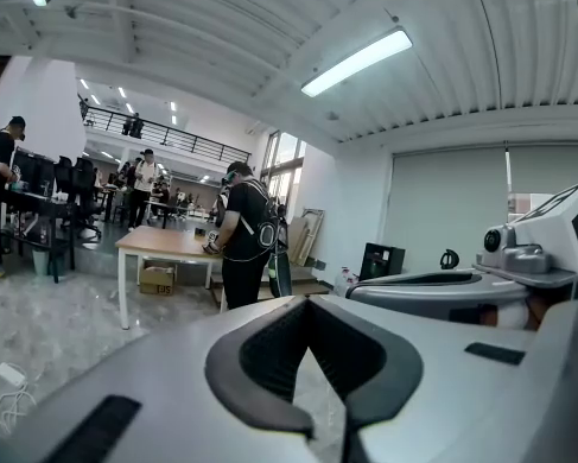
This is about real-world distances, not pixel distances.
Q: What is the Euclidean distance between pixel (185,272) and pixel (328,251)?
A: 2.50 m.
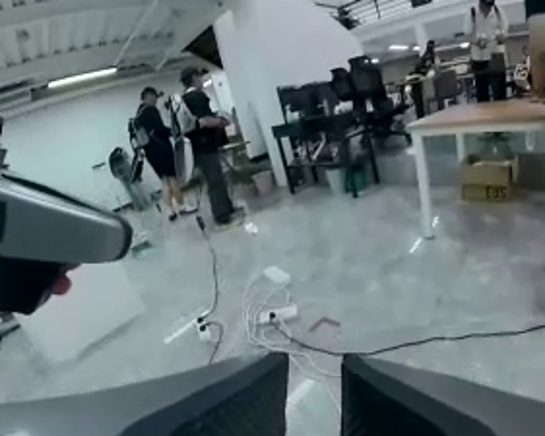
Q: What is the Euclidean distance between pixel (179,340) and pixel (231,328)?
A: 0.32 m.
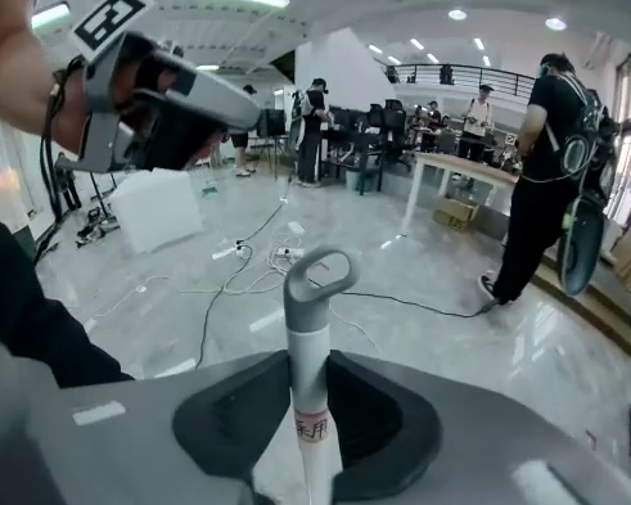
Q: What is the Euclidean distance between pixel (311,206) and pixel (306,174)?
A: 1.06 m.
